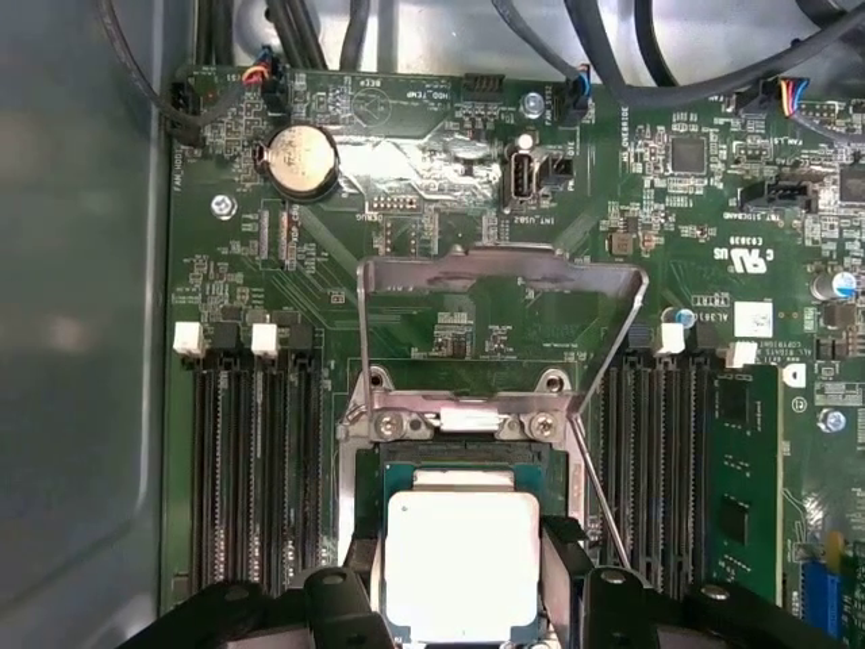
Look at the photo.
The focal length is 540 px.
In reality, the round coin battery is 2 cm wide.
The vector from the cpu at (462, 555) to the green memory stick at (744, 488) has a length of 8 cm.
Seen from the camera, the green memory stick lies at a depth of 15 cm.
